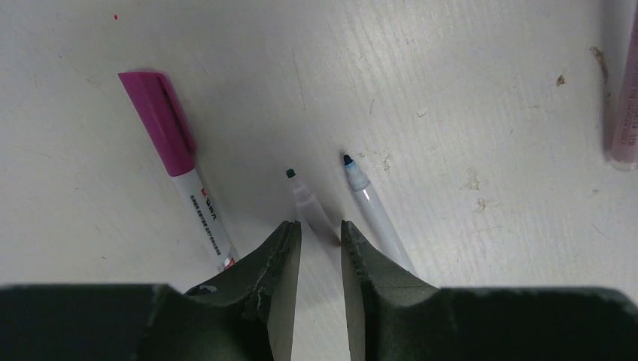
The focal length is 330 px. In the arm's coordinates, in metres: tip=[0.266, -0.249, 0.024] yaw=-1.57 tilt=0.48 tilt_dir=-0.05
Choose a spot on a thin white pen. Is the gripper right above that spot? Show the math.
Thin white pen: pixel (371, 206)
Spot straight below the gripper: (320, 219)
Offset right in the picture ≈ 0.023 m
Offset up in the picture ≈ 0.008 m
Picture right, in the arm's axes = (cos(yaw), sin(yaw)) = (cos(-1.57), sin(-1.57)) = (0.001, -1.000)
Picture up, in the arm's axes = (-sin(yaw), cos(yaw)) = (1.000, 0.001)
Move = offset right × picture right + offset up × picture up = 0.023 × (0.001, -1.000) + 0.008 × (1.000, 0.001) = (0.008, -0.023) m
Goal = tip + move = (0.266, -0.249) + (0.008, -0.023) = (0.274, -0.272) m
Length of the move = √(0.008² + (-0.023)²) = 0.024 m
Lined up (within 0.02 m)? 0.024 ≥ 0.02, so no
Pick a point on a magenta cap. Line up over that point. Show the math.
Magenta cap: pixel (147, 86)
Spot straight below the gripper: (320, 219)
Offset right in the picture ≈ -0.063 m
Offset up in the picture ≈ 0.062 m
Picture right, in the arm's axes = (cos(yaw), sin(yaw)) = (cos(-1.57), sin(-1.57)) = (0.001, -1.000)
Picture up, in the arm's axes = (-sin(yaw), cos(yaw)) = (1.000, 0.001)
Move = offset right × picture right + offset up × picture up = -0.063 × (0.001, -1.000) + 0.062 × (1.000, 0.001) = (0.062, 0.063) m
Goal = tip + move = (0.266, -0.249) + (0.062, 0.063) = (0.328, -0.186) m
Length of the move = √(0.062² + 0.063²) = 0.088 m
Already lined up (within 0.02 m)? 0.088 ≥ 0.02, so no
